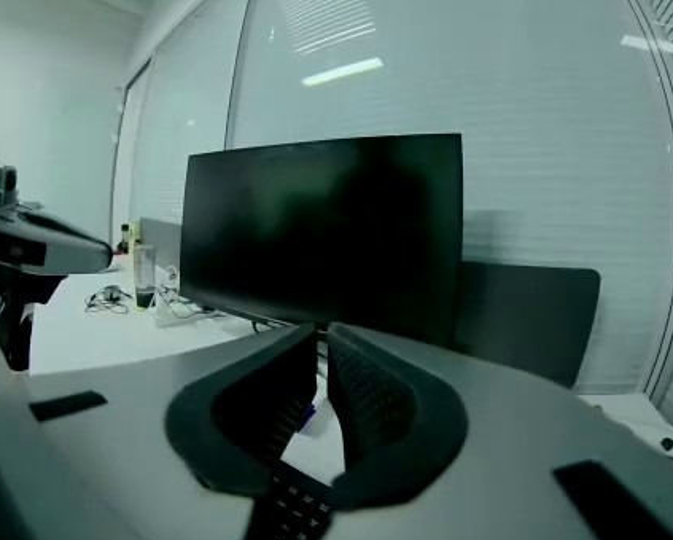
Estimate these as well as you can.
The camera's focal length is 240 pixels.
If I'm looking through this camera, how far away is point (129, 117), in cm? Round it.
163 centimetres from the camera.
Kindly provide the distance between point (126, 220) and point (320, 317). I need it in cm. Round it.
About 227 centimetres apart.
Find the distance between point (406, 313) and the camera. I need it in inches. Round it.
16 inches from the camera.
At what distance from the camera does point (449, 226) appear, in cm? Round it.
35 centimetres, roughly.
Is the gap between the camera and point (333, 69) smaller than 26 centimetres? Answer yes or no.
no
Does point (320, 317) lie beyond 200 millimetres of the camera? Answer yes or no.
yes
